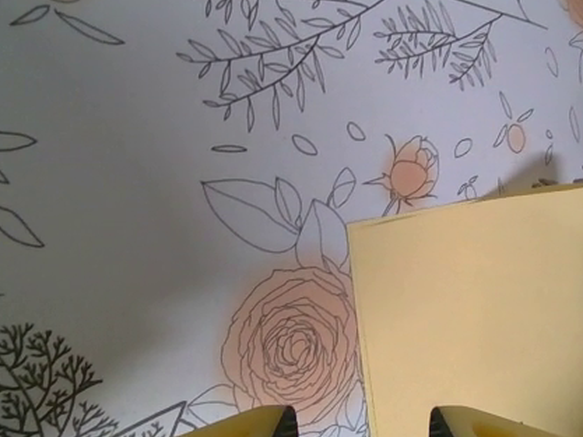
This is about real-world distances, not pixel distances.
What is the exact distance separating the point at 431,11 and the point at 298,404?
0.110m

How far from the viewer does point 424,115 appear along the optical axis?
14.8cm

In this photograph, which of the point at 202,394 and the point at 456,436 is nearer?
the point at 456,436

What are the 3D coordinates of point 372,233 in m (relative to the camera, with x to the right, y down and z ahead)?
(0.021, 0.004, 0.140)

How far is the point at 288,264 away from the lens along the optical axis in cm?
12.7

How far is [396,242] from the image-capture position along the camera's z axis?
0.144m

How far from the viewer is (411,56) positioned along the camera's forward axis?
146mm

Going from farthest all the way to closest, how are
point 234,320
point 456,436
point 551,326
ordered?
point 551,326
point 234,320
point 456,436

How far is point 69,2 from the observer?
0.340 ft

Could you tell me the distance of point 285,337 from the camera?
12.7 centimetres

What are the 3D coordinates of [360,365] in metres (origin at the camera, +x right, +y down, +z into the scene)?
(0.018, 0.038, 0.138)

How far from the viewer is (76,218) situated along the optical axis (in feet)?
0.343

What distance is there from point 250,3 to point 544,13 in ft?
0.365

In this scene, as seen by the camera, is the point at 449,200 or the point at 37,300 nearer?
the point at 37,300

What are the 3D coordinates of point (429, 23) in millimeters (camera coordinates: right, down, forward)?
(39, -55, 149)

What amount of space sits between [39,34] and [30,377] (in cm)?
6.1

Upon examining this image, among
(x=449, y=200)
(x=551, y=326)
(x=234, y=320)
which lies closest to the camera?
(x=234, y=320)

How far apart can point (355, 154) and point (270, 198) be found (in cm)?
2.7

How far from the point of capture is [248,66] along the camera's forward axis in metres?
0.122

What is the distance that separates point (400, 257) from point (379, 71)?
4.9 centimetres

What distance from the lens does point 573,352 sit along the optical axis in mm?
182

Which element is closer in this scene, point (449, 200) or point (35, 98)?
point (35, 98)

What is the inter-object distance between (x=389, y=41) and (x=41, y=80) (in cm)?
8.3
